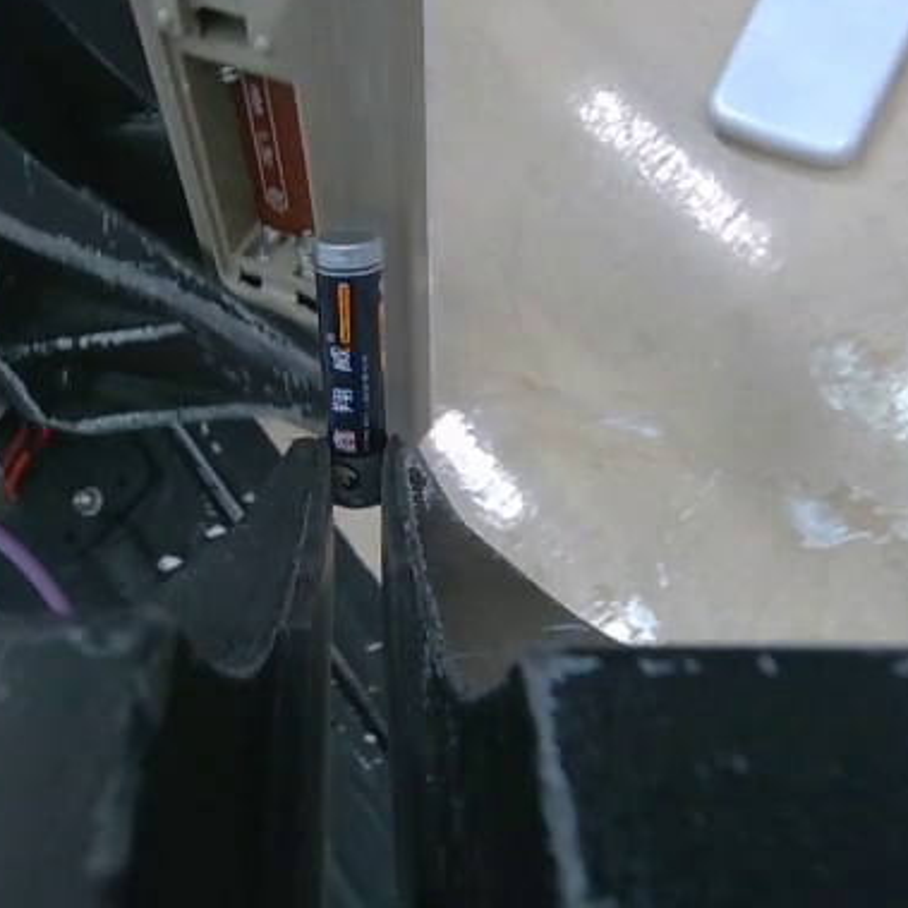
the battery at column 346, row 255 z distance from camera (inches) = 5.1
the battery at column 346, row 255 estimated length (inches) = 1.6
